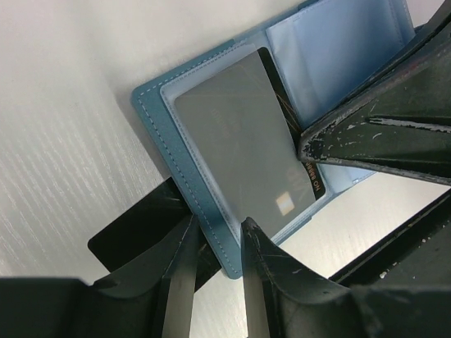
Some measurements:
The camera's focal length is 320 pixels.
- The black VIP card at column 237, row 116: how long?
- 86 millimeters
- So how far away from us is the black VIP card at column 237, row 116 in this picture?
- 151 millimeters
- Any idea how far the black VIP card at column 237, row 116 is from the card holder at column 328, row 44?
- 65 millimeters
